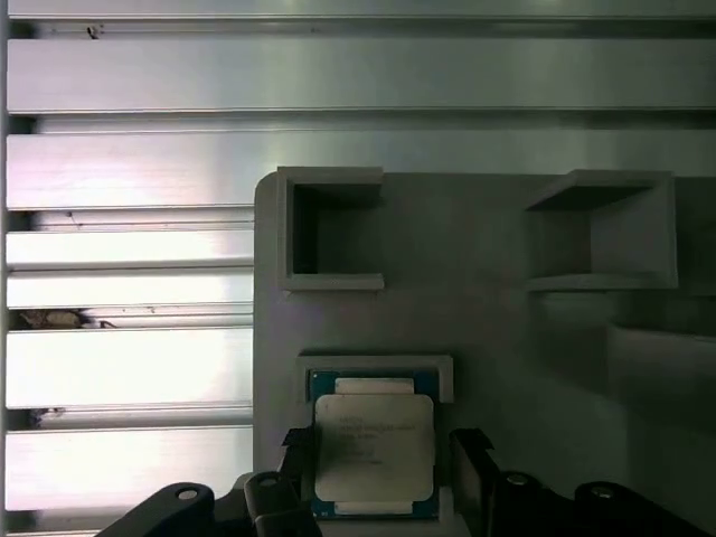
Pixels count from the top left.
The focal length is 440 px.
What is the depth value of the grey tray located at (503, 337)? The grey tray located at (503, 337) sits about 175 mm away.
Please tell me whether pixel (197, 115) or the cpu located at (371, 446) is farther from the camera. Farther: pixel (197, 115)
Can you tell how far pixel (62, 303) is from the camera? 178 mm.
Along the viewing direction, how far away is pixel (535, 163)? 184 mm from the camera.
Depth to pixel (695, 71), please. Approximately 188 mm.
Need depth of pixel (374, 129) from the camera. It's roughly 185 mm from the lens.
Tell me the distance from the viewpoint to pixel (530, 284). 172 mm or so.
